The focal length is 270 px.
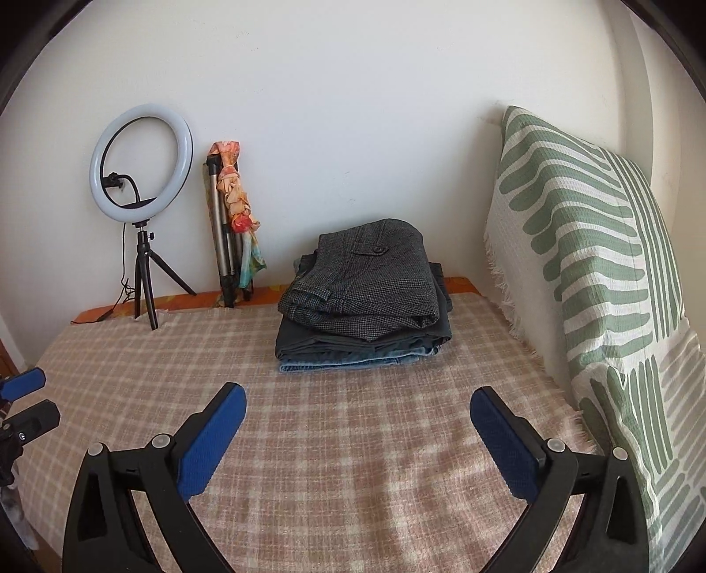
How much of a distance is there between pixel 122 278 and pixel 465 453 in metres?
0.824

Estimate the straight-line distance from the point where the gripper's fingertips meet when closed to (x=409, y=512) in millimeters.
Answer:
185

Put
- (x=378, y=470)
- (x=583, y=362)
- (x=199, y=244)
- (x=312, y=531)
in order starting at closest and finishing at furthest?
(x=312, y=531)
(x=378, y=470)
(x=583, y=362)
(x=199, y=244)

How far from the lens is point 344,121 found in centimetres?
41.7

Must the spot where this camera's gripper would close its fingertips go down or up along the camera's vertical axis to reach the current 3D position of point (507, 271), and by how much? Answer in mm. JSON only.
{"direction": "up", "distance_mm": 96}

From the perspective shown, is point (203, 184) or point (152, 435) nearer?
point (152, 435)

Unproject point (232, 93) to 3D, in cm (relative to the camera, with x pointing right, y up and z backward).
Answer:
(-23.1, 39.5, -35.4)

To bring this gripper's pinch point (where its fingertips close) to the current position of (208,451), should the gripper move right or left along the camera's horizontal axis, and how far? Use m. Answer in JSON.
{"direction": "left", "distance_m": 0.048}

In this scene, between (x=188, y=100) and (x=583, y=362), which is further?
(x=188, y=100)

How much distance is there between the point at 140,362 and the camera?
1.189ft

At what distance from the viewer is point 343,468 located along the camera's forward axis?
248 millimetres

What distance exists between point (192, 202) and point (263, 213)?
162mm

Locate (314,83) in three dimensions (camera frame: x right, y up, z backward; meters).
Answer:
(-0.075, 0.401, -0.369)

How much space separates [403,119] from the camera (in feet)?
1.382

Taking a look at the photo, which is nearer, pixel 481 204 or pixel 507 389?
pixel 507 389

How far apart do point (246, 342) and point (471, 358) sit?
35.8 centimetres

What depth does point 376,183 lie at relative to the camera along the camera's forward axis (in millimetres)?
490

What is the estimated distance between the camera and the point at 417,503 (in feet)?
0.687

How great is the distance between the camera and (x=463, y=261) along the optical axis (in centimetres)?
59.7

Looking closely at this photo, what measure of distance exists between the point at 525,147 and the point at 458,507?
1.832 feet

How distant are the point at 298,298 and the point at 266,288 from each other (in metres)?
0.242

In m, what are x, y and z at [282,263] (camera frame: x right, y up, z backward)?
(-0.156, 0.087, -0.562)

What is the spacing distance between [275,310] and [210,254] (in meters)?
0.208

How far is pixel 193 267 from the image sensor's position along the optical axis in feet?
1.760

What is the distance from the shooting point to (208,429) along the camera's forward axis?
7.2 centimetres

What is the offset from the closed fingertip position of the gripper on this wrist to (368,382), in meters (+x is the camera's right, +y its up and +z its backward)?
(0.016, -0.068, -0.222)

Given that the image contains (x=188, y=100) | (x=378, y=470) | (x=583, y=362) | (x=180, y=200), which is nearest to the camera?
(x=378, y=470)
